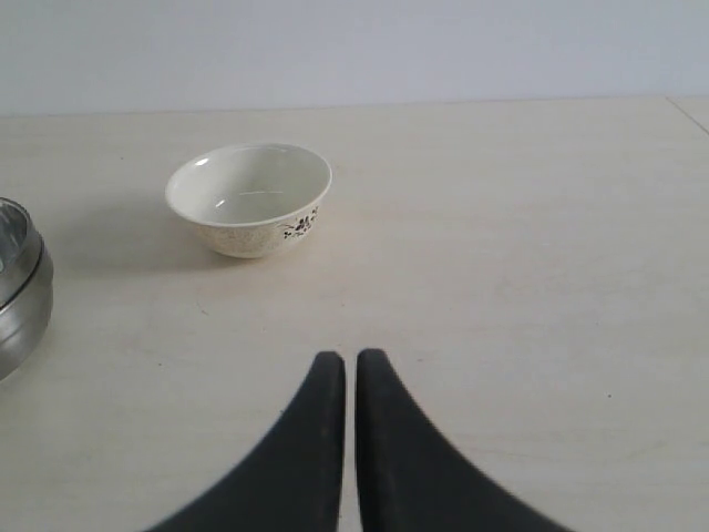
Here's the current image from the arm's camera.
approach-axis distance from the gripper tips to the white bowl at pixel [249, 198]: 35.5 centimetres.
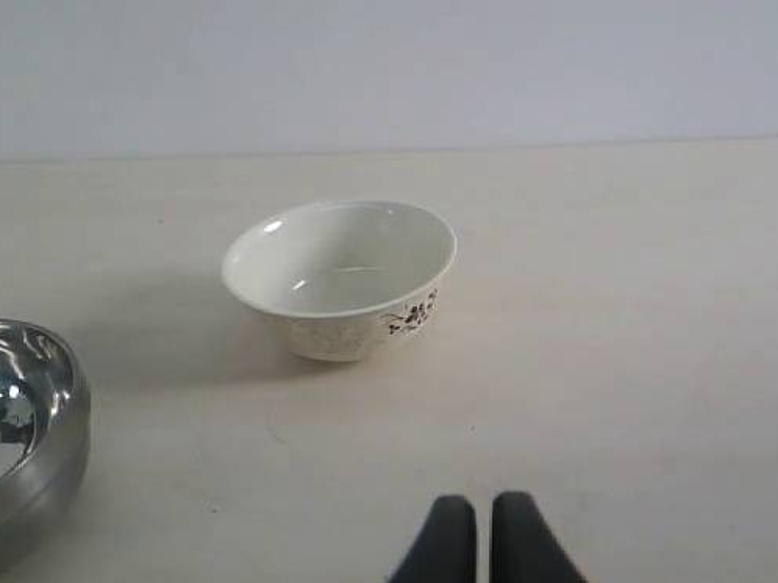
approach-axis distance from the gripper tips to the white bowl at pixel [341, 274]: 35.8 centimetres.
